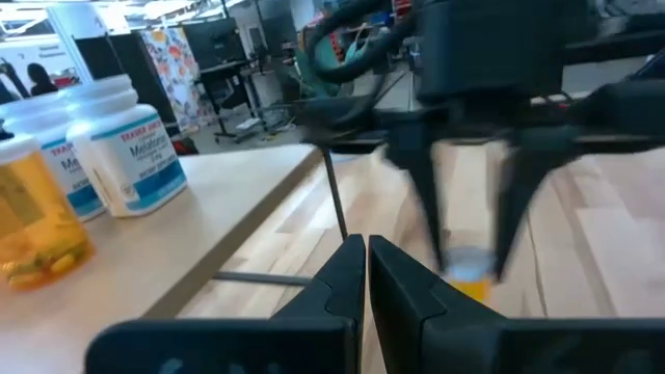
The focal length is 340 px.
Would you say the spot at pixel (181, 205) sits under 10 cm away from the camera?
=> nope
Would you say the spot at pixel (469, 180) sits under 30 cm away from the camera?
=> nope
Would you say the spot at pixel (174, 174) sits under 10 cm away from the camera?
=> nope
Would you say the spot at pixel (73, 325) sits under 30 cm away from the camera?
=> yep
